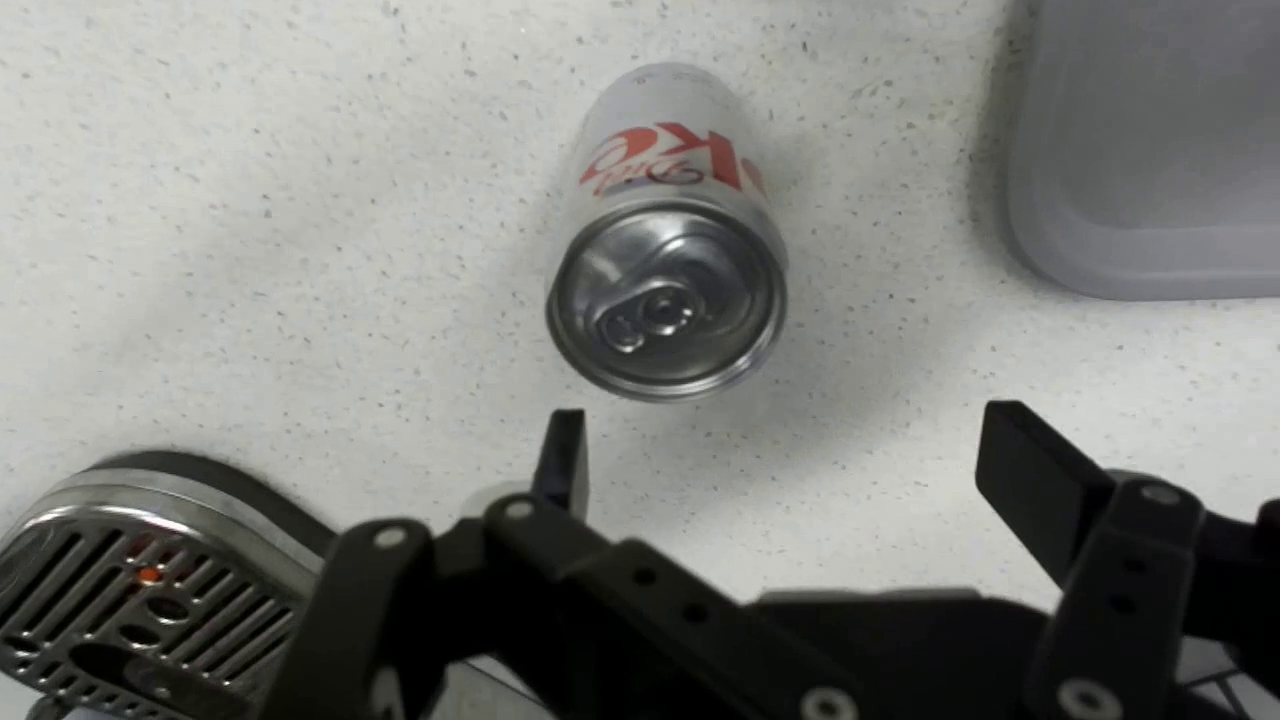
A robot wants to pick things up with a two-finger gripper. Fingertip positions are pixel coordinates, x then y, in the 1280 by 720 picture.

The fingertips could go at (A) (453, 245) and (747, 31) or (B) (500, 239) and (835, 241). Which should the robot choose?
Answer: B

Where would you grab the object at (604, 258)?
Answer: [[519, 243], [815, 248]]

